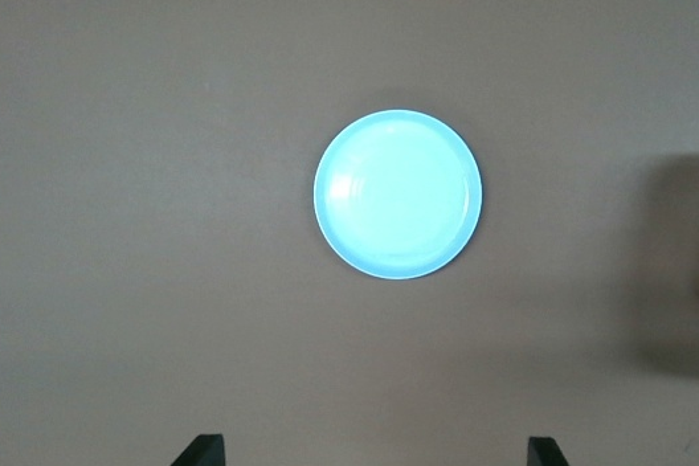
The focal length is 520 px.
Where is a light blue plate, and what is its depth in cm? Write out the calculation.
Pixel: (399, 192)
Edge pixels: (397, 110), (397, 278)
Apparent size = 278 - 110 = 168 px
True size: about 18.5 cm
Depth = focal length * true size / apparent size = 520 * 18.5 / 168 = 57.3 cm
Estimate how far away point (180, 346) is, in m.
0.604
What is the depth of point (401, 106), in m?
0.576
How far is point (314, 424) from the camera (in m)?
0.610
